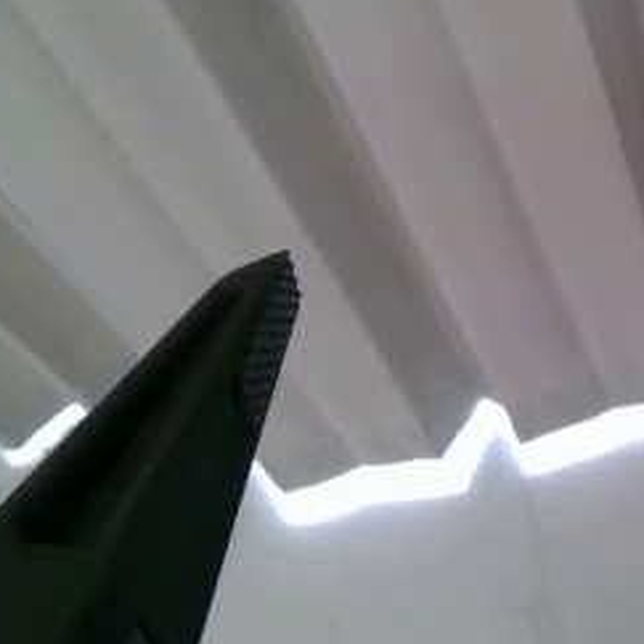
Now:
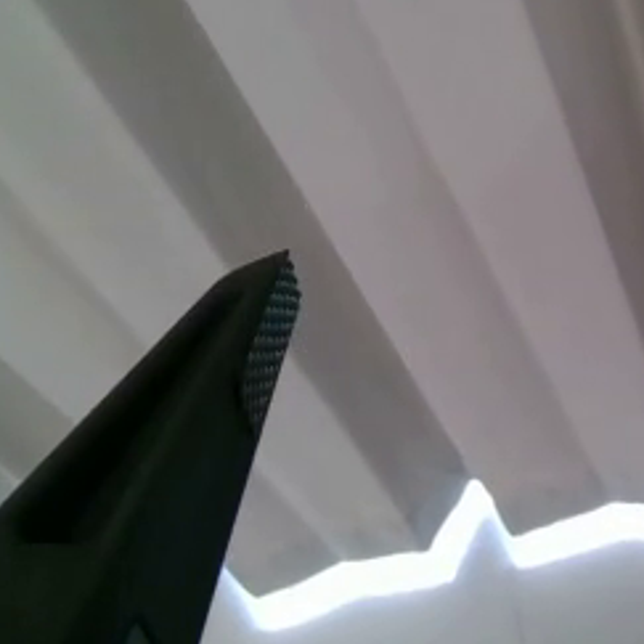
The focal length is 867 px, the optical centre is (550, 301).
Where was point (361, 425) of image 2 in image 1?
[387, 321]
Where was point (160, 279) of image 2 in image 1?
[215, 173]
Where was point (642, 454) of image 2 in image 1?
out of view
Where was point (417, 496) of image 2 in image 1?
[433, 406]
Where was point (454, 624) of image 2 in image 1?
[468, 506]
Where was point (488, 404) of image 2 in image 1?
[501, 300]
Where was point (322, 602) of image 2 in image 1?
[347, 493]
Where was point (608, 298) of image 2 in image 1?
[608, 194]
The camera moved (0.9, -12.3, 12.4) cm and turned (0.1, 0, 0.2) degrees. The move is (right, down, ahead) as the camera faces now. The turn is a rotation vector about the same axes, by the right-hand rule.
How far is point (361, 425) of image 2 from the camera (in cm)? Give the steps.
Same point in image 1: (387, 321)
Lens distortion: small
Without the rotation = (387, 321) rotated by (-0.1, 0, -0.2) degrees = (387, 323)
Disparity in y = 323 - 425 = -102 px
Pixels from centre = 323 - 301 = 22 px
Depth = (focal length × move down - pixels from centre × move ahead) / disparity = (867 × (-12.3) - 22 × 12.4) / (-102) = (-10664.1 - 272.8) / (-102) = -10936.9 / (-102) = 107.2 cm
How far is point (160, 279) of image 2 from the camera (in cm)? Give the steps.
Same point in image 1: (215, 173)
Lens distortion: small
Without the rotation = (215, 173) rotated by (-0.1, 0, -0.2) degrees = (215, 176)
Disparity in y = 176 - 279 = -103 px
Pixels from centre = 176 - 301 = -125 px
Depth = (focal length × move down - pixels from centre × move ahead) / disparity = (867 × (-12.3) - (-125) × 12.4) / (-103) = (-10664.1 - (-1550)) / (-103) = -9114.1 / (-103) = 88.5 cm
